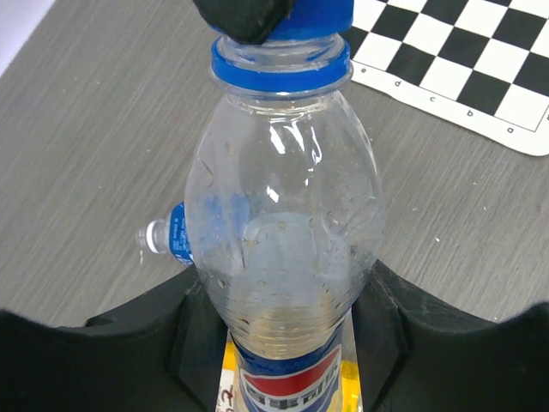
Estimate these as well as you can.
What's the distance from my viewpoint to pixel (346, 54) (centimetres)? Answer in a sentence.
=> Its depth is about 7.7 cm.
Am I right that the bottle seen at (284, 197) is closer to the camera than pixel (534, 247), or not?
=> Yes
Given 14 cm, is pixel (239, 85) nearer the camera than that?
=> Yes
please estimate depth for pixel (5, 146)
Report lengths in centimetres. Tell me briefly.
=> About 48.1 cm.
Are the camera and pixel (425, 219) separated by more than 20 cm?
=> Yes
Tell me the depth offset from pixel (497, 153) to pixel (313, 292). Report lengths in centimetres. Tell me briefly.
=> Approximately -23.0 cm.
